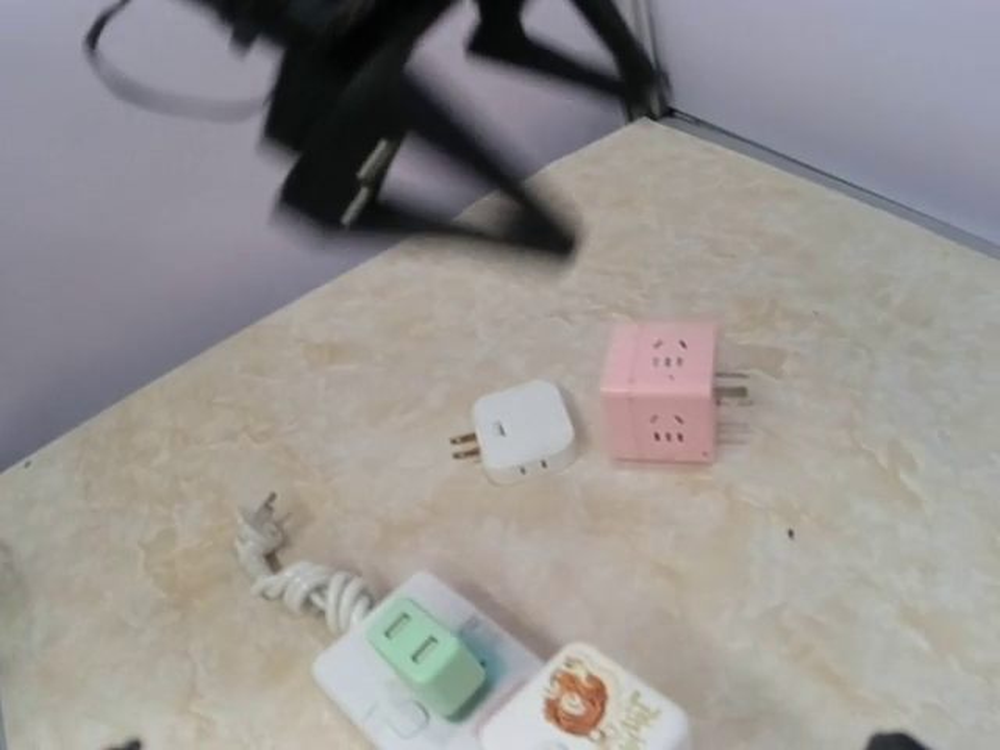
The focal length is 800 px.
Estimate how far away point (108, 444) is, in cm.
58.2
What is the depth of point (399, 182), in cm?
71.8
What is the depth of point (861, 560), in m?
0.370
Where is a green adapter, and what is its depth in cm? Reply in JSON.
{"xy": [435, 664], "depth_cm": 30.2}
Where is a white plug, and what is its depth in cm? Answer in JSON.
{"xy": [525, 436], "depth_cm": 46.7}
